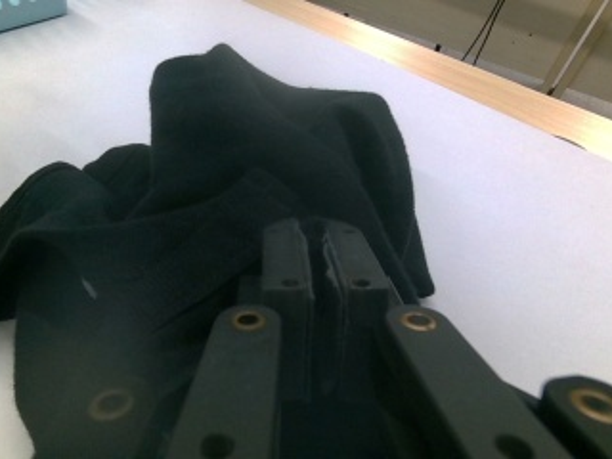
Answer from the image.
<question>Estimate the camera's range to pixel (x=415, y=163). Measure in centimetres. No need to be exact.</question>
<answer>about 27cm</answer>
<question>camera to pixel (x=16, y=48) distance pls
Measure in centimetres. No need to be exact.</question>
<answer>about 31cm</answer>
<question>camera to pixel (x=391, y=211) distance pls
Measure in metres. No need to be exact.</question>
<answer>about 0.17m</answer>
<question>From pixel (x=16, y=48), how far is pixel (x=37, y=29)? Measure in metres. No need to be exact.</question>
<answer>about 0.04m</answer>
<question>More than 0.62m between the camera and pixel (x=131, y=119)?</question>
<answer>no</answer>
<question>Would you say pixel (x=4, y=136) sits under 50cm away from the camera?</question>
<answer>yes</answer>
